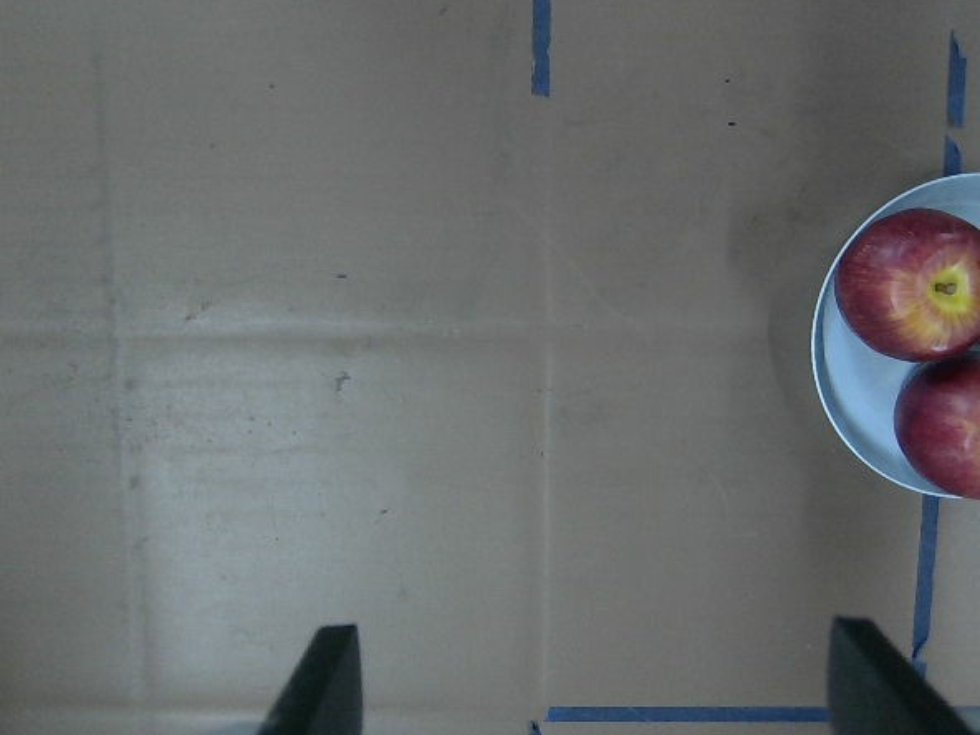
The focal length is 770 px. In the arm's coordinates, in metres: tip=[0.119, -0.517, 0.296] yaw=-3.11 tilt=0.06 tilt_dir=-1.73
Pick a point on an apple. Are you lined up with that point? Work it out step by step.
Apple: at (921, 278)
Spot straight below the gripper: (552, 440)
Offset right in the picture: about 0.181 m
Offset up in the picture: about 0.085 m
Picture right, in the arm's axes = (cos(yaw), sin(yaw)) = (cos(-3.11), sin(-3.11)) = (-1.000, -0.032)
Picture up, in the arm's axes = (-sin(yaw), cos(yaw)) = (0.032, -1.000)
Move = offset right * picture right + offset up * picture up = 0.181 * (-1.000, -0.032) + 0.085 * (0.032, -1.000) = (-0.178, -0.091) m
Target = tip + move = (0.119, -0.517) + (-0.178, -0.091) = (-0.059, -0.608) m
Length of the move = sqrt((-0.178)^2 + (-0.091)^2) = 0.200 m
Lined up (within 0.02 m)? 0.200 >= 0.02, so no
